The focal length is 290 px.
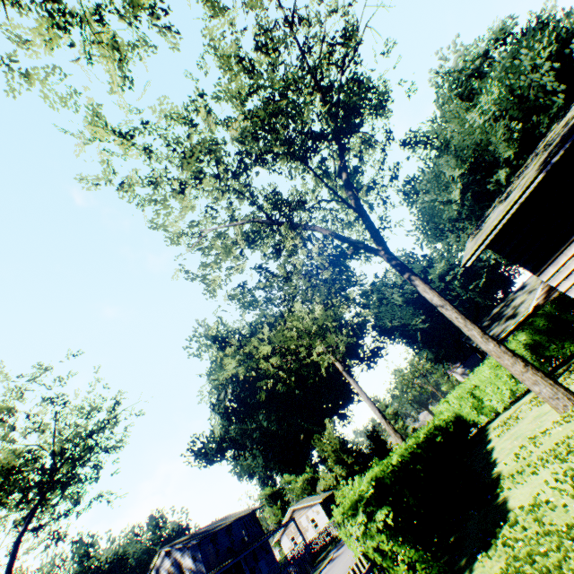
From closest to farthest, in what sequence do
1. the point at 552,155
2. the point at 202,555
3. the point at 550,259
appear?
the point at 552,155, the point at 550,259, the point at 202,555

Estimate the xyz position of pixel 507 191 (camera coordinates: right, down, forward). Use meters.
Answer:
(8.28, -3.59, 10.80)

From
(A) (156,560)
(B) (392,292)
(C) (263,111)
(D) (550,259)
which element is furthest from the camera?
(B) (392,292)

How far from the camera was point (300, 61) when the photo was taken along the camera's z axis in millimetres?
11422

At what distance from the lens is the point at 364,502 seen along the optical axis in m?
6.42

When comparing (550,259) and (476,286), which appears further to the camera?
(476,286)

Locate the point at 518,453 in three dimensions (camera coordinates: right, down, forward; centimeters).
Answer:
(757, 543, 937)

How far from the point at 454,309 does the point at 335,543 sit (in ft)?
104

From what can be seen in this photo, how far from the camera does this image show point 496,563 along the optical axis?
5.09 meters

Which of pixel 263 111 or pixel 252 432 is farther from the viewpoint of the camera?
pixel 252 432

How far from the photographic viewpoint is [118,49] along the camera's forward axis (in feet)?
34.2

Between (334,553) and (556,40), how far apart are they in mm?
43050

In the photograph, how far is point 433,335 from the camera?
50375 millimetres

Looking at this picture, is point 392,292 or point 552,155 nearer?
point 552,155

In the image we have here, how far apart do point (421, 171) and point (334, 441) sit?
32188mm

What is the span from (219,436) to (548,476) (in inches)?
1442

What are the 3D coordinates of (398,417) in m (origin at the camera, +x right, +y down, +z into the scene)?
(28.57, 33.39, 73.44)

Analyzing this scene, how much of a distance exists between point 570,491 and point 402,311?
151 ft

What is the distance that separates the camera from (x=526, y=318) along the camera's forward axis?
28203 mm

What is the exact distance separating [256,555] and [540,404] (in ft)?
123

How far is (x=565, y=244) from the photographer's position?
751cm

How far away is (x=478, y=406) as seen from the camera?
20234 millimetres

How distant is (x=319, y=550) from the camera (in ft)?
126
